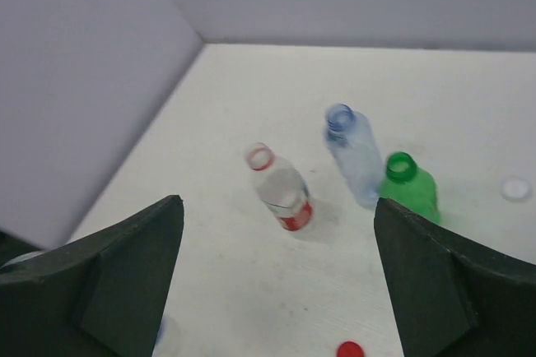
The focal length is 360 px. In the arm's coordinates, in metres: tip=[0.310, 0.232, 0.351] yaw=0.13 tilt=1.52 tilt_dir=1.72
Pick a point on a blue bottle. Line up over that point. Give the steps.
Blue bottle: pixel (350, 141)
Where the gripper would land: (402, 341)
Gap right in the picture ≈ 0.001 m
Gap up in the picture ≈ 0.176 m
Picture right, in the arm's axes = (cos(yaw), sin(yaw)) = (cos(0.13), sin(0.13)) = (0.992, 0.130)
Picture up, in the arm's axes = (-sin(yaw), cos(yaw)) = (-0.130, 0.992)
Move = gap right * picture right + gap up * picture up = 0.001 * (0.992, 0.130) + 0.176 * (-0.130, 0.992) = (-0.022, 0.175) m
Target = tip + move = (0.310, 0.232) + (-0.022, 0.175) = (0.288, 0.407) m
Distance to move = sqrt((-0.022)^2 + 0.175^2) = 0.176 m
Already lined up (within 0.02 m)? 0.176 >= 0.02, so no
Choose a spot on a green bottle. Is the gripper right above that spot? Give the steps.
Green bottle: pixel (407, 186)
Where the gripper would land: (402, 341)
Gap right in the picture ≈ 0.049 m
Gap up in the picture ≈ 0.119 m
Picture right, in the arm's axes = (cos(yaw), sin(yaw)) = (cos(0.13), sin(0.13)) = (0.992, 0.130)
Picture up, in the arm's axes = (-sin(yaw), cos(yaw)) = (-0.130, 0.992)
Move = gap right * picture right + gap up * picture up = 0.049 * (0.992, 0.130) + 0.119 * (-0.130, 0.992) = (0.033, 0.124) m
Target = tip + move = (0.310, 0.232) + (0.033, 0.124) = (0.343, 0.356) m
Distance to move = sqrt(0.033^2 + 0.124^2) = 0.128 m
Lined up (within 0.02 m)? 0.128 >= 0.02, so no
